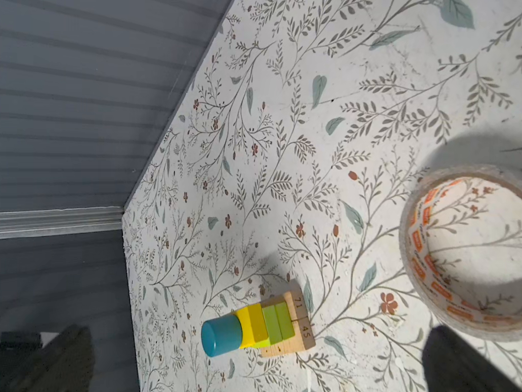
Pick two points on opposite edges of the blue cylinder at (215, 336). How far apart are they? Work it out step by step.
True size ≈ 3.7 cm
Edge pixels: (201, 341), (241, 329)
Size in the image = √((241 − 201)² + (341 − 329)²) = 42 px
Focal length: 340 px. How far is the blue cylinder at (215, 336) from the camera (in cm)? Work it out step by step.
Distance from the camera = focal length × true size ÷ size in the image = 340 × 3.7 ÷ 42 = 30.0 cm
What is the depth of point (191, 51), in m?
0.575
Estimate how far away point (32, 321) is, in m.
0.756
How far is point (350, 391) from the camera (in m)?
0.287
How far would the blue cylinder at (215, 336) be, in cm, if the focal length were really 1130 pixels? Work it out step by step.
Distance from the camera = focal length × true size ÷ size in the image = 1130 × 3.7 ÷ 42 = 99.5 cm
